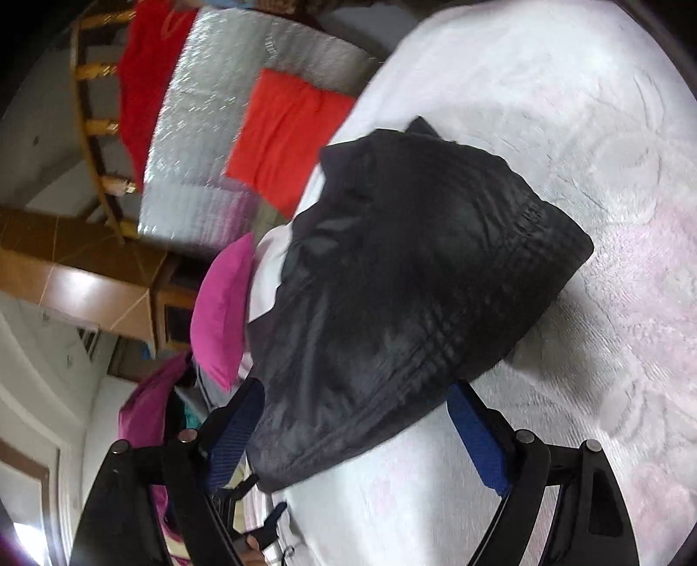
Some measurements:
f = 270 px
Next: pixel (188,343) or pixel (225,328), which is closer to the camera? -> Pixel (225,328)
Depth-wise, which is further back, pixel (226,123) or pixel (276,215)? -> Pixel (276,215)
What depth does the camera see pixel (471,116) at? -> Roughly 15.8 centimeters
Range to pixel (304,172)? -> Roughly 64.1 centimeters
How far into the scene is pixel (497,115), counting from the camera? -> Roughly 13.4 centimeters
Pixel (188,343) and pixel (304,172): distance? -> Roughly 100.3 centimeters
